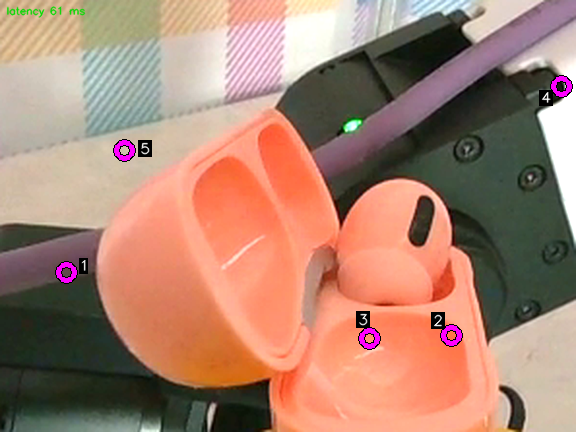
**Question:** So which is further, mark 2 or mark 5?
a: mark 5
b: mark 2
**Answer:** a

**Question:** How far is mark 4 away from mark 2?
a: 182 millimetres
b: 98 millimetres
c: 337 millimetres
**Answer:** b

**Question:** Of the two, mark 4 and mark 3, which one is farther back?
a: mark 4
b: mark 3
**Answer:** a

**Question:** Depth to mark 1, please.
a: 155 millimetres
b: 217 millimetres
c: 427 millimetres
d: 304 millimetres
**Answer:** a

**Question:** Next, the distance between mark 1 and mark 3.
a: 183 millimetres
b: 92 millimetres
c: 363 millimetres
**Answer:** b

